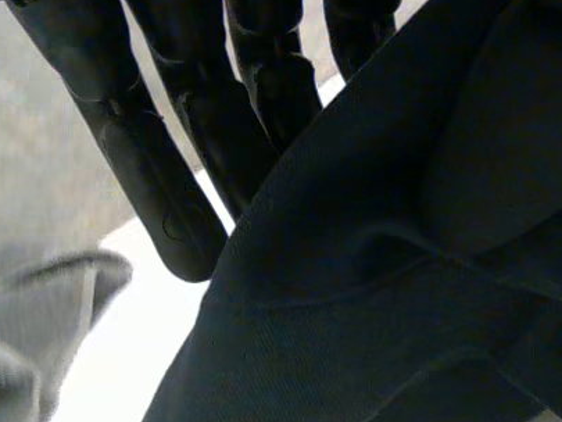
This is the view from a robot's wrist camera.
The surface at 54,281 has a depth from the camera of 19 inches.
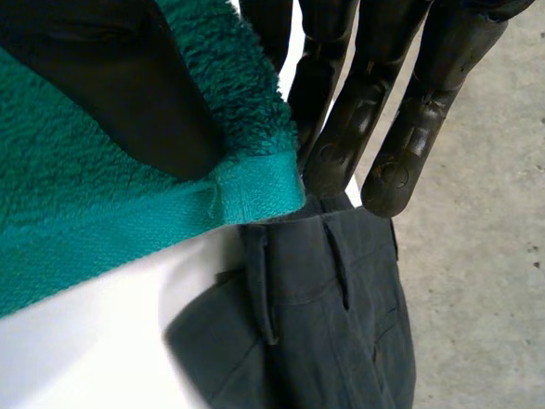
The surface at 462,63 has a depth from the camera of 4 inches.
